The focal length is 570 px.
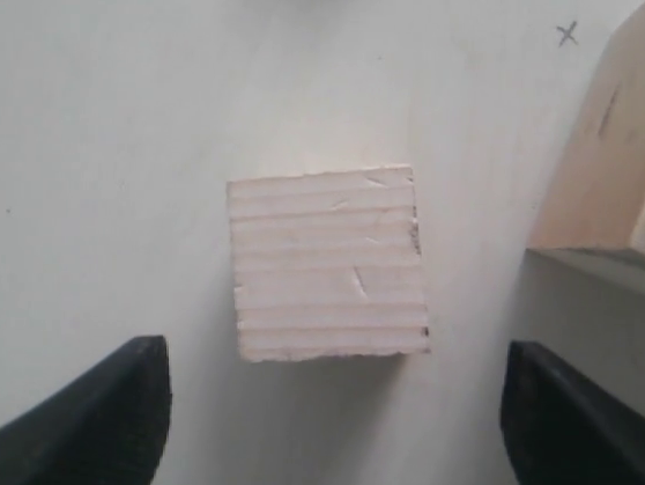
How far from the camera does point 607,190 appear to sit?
5.28 inches

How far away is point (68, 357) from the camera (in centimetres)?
20.6

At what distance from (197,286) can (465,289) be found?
3.66 inches

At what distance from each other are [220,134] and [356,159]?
0.049 meters

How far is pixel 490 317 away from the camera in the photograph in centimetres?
19.0

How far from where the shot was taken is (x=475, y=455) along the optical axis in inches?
7.47

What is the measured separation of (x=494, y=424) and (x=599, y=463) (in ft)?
0.369

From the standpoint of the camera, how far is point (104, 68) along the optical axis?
208mm

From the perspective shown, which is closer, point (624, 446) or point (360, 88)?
point (624, 446)

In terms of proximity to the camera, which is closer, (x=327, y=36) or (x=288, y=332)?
(x=288, y=332)

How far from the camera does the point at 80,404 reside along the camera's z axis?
0.290ft

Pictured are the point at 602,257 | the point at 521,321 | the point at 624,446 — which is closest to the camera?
the point at 624,446

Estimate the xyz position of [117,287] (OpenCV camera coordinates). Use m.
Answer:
(-0.073, 0.016, 0.205)

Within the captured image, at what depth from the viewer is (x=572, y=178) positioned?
16.7 centimetres

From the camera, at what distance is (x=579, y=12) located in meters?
0.190

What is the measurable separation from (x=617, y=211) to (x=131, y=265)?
0.156m

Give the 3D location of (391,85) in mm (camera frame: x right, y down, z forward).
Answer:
(24, -55, 196)

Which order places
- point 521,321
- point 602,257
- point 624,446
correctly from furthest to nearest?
1. point 521,321
2. point 602,257
3. point 624,446

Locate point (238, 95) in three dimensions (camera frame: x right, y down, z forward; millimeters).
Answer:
(-30, -52, 202)

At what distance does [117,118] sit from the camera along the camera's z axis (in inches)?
8.14

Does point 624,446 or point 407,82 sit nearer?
point 624,446

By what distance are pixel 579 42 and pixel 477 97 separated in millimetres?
38

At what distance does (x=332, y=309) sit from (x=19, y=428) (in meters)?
0.079
